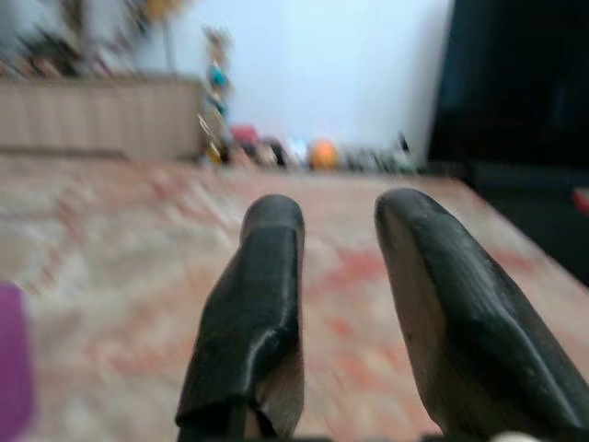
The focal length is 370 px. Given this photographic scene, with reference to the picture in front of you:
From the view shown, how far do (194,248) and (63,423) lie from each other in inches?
9.62

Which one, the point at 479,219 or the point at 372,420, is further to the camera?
the point at 479,219

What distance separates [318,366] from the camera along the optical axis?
0.899 ft

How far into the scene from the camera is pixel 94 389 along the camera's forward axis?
0.807 feet

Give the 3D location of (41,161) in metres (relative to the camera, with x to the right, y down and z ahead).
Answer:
(-0.635, -0.141, 0.933)

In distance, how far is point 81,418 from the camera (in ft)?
0.740

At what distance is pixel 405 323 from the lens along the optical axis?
87mm

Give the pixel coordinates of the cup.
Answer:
[12, 360]

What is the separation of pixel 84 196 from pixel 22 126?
45.9 centimetres

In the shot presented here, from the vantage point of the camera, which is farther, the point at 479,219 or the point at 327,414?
the point at 479,219

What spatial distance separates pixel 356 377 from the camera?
26.5 cm

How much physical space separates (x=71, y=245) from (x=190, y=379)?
45.5 centimetres

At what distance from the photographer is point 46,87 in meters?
0.860

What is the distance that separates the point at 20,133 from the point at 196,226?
70.1 cm

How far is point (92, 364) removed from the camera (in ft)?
0.879

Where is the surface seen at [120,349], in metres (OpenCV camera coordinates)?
(-0.133, 0.101, 0.284)

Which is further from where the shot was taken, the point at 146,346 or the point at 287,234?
the point at 146,346

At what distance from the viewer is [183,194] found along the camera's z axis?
64.5cm
